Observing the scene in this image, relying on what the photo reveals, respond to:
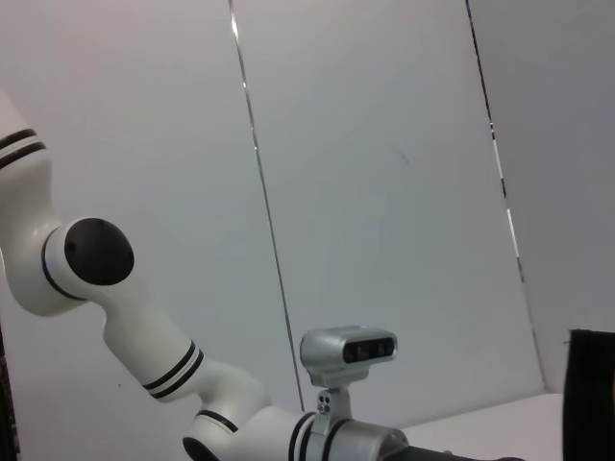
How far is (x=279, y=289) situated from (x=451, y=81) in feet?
1.446

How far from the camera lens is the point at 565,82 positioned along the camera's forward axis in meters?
0.817

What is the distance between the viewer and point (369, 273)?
91.6 cm

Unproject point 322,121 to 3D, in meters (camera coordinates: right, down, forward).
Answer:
(0.013, -0.174, 0.913)

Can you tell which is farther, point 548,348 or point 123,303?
point 548,348

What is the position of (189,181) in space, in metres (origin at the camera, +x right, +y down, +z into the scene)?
(-0.185, -0.075, 0.868)

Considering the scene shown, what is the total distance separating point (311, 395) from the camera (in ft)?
2.910

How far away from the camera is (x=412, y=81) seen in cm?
94.4

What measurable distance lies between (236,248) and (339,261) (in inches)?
6.35

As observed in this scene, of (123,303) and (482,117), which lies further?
(482,117)

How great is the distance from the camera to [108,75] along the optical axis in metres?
0.852

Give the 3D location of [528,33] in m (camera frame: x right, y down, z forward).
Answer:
(0.316, -0.294, 0.869)

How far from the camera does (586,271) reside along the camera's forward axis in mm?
834

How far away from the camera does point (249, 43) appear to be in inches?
35.25

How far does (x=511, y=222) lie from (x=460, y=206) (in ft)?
0.296

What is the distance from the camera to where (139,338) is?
1.643 feet

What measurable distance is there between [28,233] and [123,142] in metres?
0.401

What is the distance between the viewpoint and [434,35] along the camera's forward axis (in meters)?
0.954

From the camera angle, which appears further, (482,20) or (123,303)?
(482,20)

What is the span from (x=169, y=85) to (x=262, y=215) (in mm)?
236

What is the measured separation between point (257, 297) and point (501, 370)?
0.414 metres
